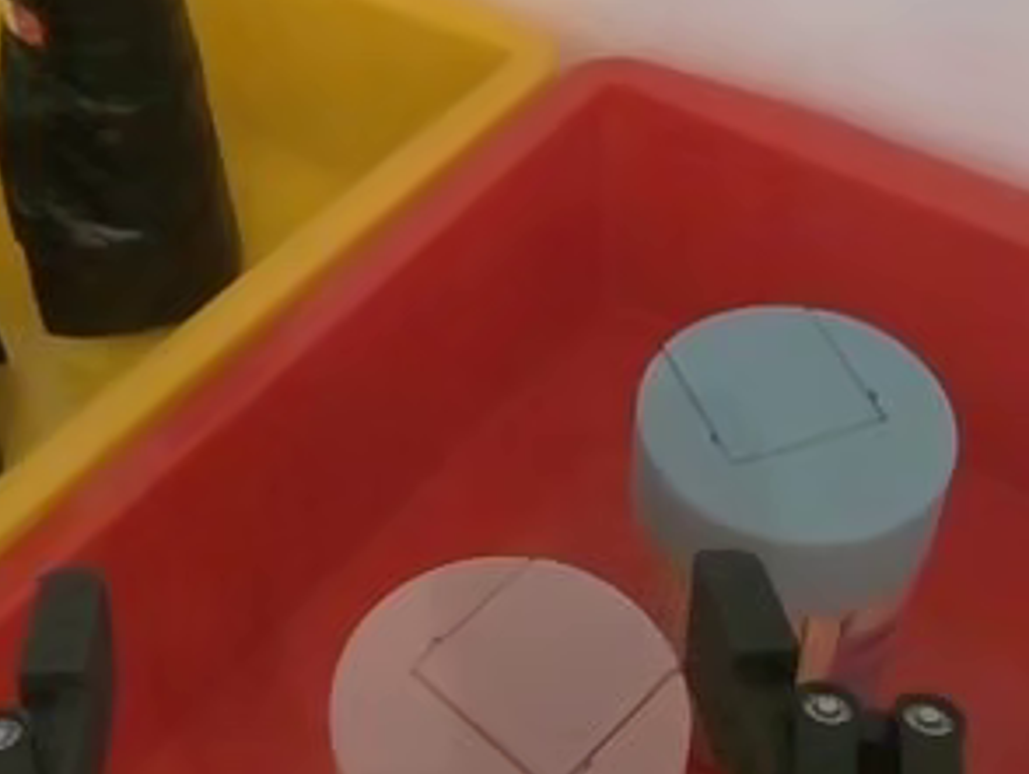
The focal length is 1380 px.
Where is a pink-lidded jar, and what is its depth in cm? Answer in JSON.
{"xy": [509, 733], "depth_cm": 18.4}
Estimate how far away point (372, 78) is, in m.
0.365
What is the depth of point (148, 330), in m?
0.356
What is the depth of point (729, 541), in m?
0.207
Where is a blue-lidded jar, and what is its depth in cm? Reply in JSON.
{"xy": [796, 446], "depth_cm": 21.3}
